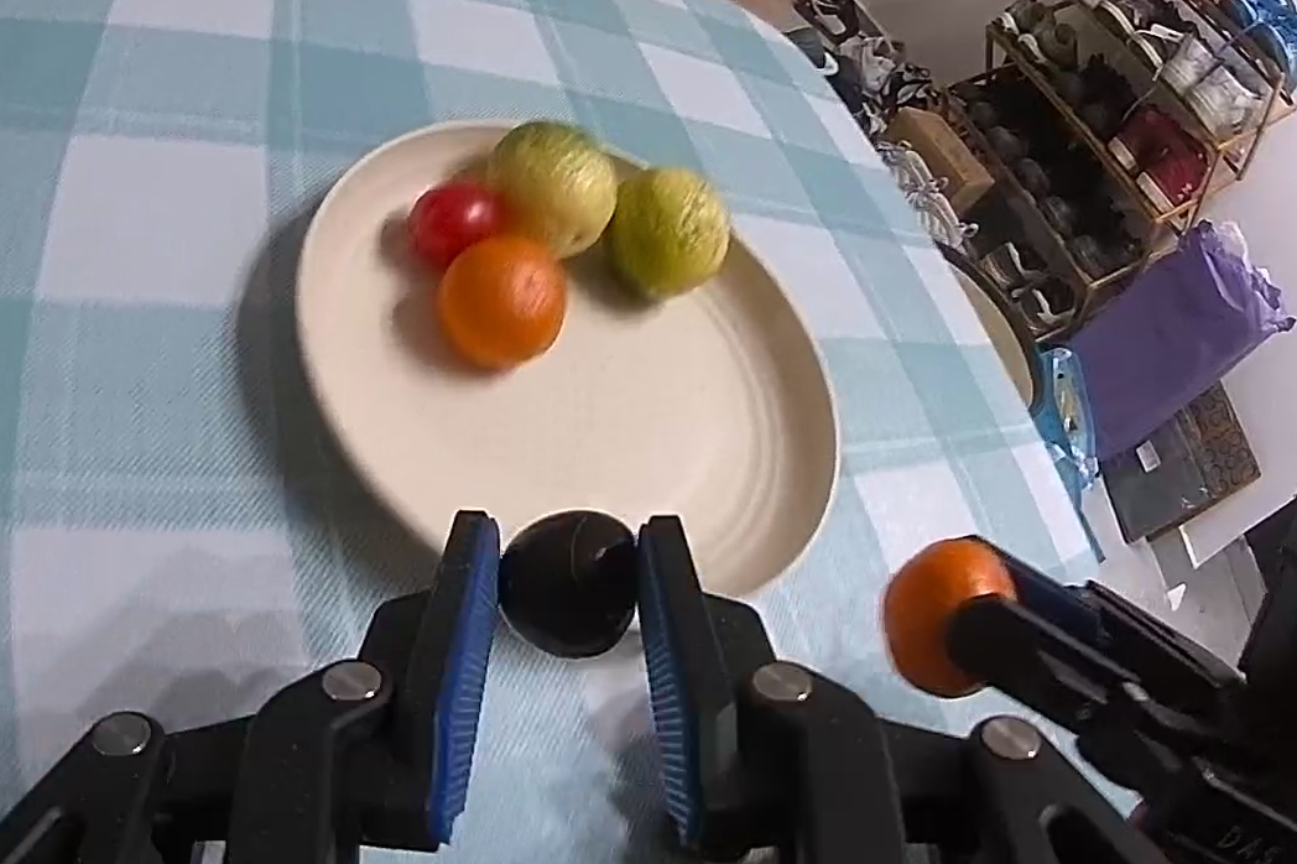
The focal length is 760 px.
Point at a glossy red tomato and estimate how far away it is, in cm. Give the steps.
Position in the image: (453, 213)
Endpoints: (412, 244), (494, 193)
Size in the image = √((494 - 412)² + (244 - 193)²) = 97 px
Physical size ≈ 3.2 cm
Depth = focal length × physical size / size in the image = 760 × 3.2 / 97 = 25.1 cm
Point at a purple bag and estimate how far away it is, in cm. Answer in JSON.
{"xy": [1196, 308], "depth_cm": 109.6}
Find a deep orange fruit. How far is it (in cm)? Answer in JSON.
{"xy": [956, 571], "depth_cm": 16.0}
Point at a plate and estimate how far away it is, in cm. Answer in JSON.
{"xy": [694, 409], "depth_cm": 27.9}
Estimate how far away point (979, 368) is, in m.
0.41
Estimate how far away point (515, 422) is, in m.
0.24
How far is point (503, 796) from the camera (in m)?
0.17
